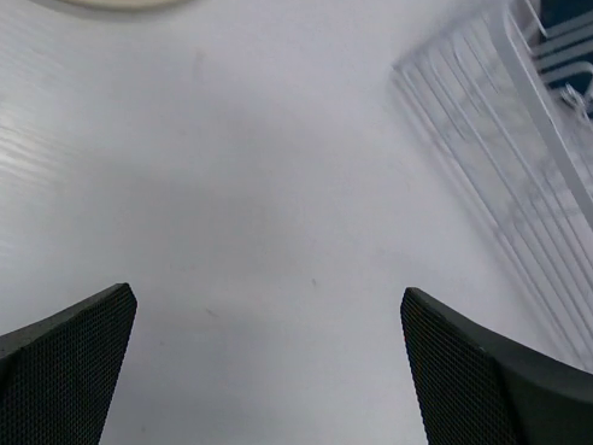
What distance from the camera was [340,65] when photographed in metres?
0.34

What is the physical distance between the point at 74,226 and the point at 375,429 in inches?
10.13

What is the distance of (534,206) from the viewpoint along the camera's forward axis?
1.454ft

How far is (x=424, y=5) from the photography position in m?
0.38

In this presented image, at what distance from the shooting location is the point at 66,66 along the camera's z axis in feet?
0.82

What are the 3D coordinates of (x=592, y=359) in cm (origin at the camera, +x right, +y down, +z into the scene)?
(30.9, 14.4, 49.2)

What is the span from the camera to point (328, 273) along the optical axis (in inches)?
13.05

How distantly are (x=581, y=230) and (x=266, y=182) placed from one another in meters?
0.36

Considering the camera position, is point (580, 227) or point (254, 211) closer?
point (254, 211)

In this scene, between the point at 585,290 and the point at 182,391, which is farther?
the point at 585,290

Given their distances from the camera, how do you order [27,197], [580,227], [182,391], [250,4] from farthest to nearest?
1. [580,227]
2. [250,4]
3. [182,391]
4. [27,197]

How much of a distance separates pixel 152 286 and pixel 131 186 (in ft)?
0.19

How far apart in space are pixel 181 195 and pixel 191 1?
11.6 centimetres

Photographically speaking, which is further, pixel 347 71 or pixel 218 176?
pixel 347 71

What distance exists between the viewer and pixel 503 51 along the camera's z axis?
0.908 feet

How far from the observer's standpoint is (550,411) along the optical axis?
2.61 inches

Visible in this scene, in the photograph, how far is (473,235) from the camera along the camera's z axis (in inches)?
15.98

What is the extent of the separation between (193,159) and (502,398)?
0.23 m

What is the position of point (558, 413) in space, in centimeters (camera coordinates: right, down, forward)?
(3.6, 2.6, 6.4)

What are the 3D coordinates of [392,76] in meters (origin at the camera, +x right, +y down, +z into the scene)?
(0.072, -0.110, 0.363)

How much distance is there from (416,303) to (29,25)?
0.778 ft

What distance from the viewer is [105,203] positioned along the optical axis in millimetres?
258

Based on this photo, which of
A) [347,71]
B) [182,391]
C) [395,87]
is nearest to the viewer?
[182,391]
